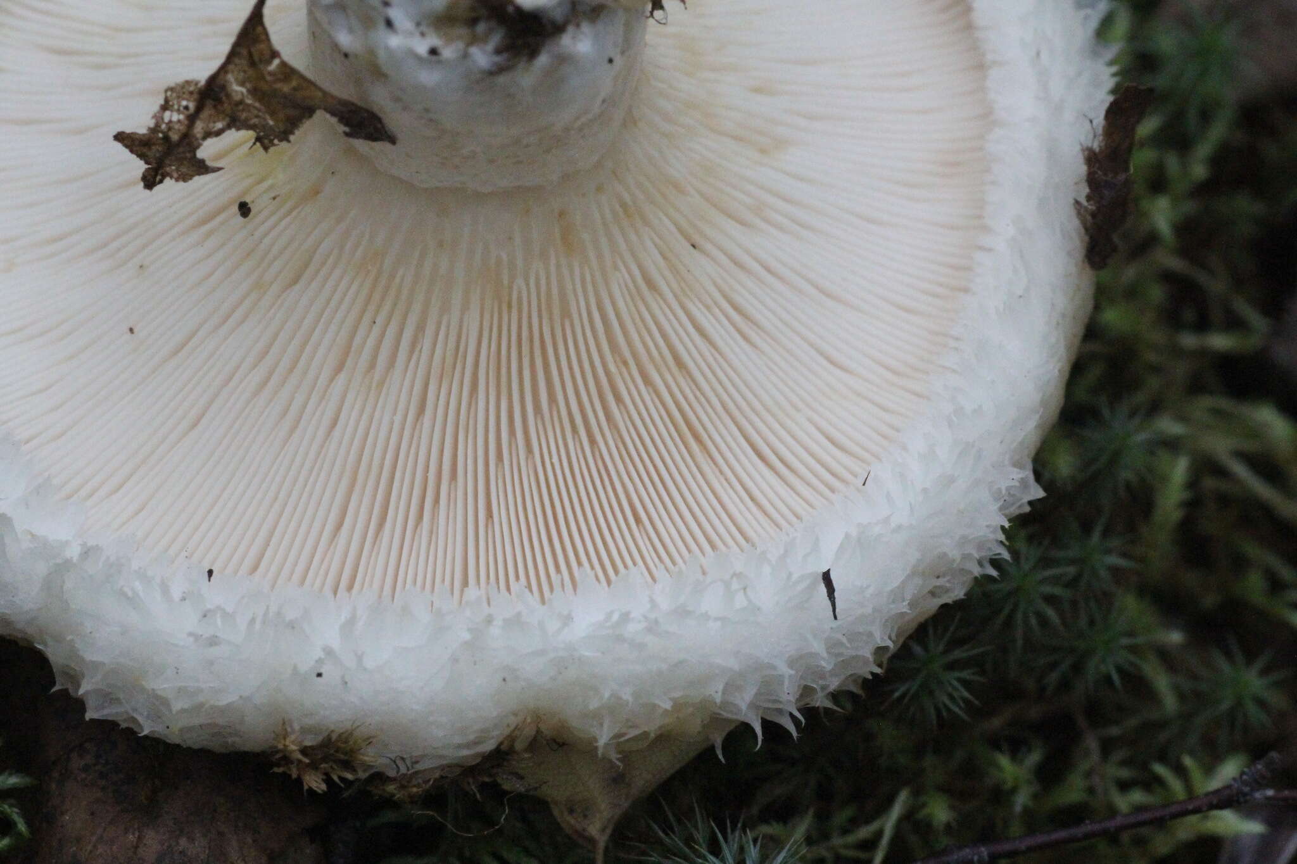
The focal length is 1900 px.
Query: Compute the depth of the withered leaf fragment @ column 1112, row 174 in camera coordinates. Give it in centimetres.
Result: roughly 16.3 centimeters
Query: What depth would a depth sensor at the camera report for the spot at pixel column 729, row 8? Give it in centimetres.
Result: roughly 16.6 centimeters
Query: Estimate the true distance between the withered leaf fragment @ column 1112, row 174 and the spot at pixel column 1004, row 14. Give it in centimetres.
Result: roughly 1.7 centimeters
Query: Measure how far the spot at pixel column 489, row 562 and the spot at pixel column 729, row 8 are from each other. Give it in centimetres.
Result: roughly 5.4 centimeters
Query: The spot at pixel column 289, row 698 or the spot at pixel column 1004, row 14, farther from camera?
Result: the spot at pixel column 1004, row 14
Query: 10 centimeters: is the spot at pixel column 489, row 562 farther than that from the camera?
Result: yes
